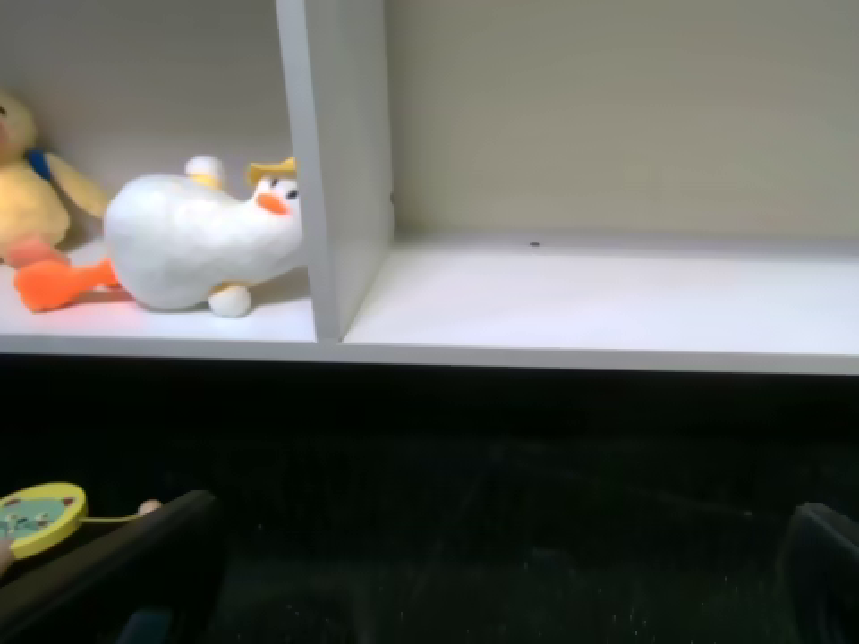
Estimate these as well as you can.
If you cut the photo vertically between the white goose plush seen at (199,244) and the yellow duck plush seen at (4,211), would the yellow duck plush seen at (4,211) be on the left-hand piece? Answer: yes
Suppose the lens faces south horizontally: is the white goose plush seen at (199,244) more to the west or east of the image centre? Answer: east
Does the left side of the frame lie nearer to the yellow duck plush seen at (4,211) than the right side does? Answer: yes
